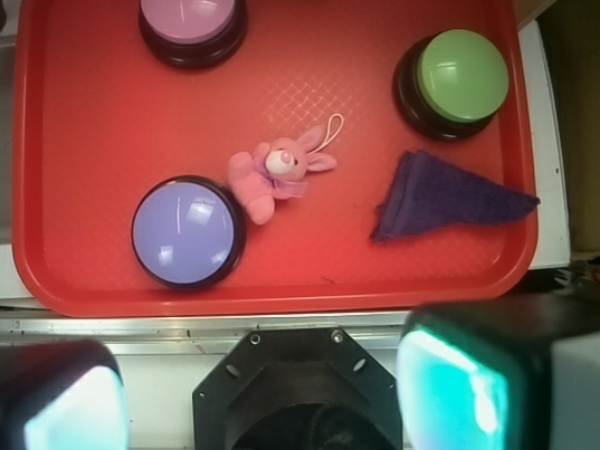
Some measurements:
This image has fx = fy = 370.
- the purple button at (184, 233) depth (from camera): 26.4 centimeters
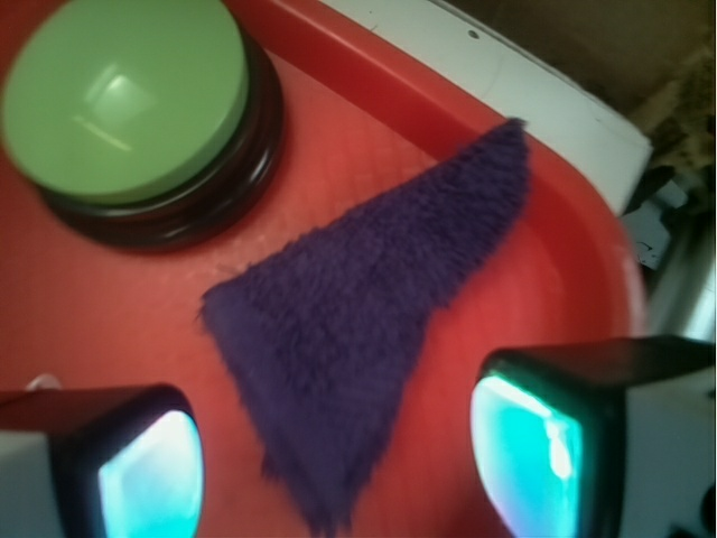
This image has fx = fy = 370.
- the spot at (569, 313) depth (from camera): 11.9 centimeters
